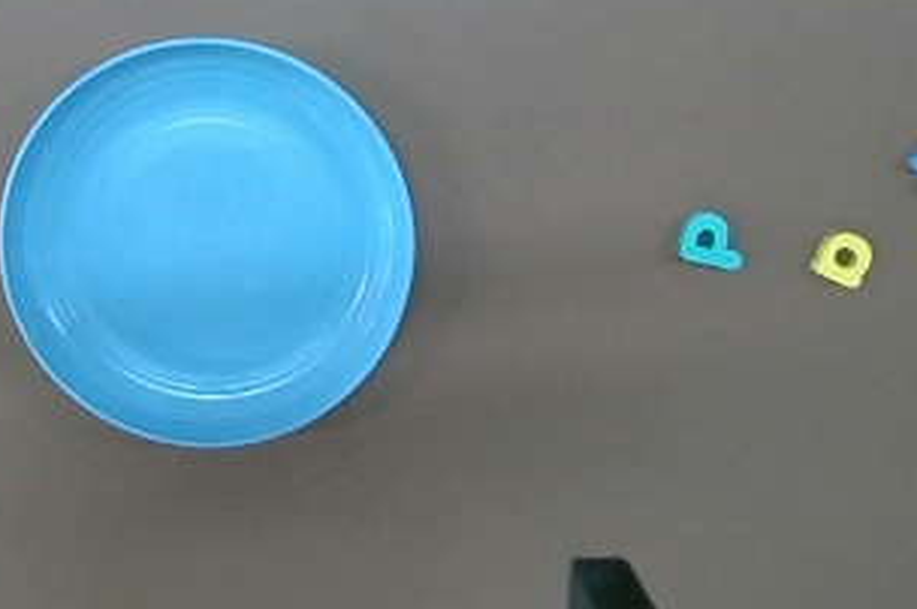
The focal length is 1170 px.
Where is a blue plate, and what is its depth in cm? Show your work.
Pixel: (209, 212)
Opposite edges: (1, 242), (414, 242)
Size in pixels = 414 - 1 = 413 px
True size: about 19.7 cm
Distance = focal length * true size / size in pixels = 1170 * 19.7 / 413 = 55.8 cm
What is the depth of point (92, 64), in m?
0.572
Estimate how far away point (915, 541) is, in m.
0.590
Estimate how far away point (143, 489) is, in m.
0.593
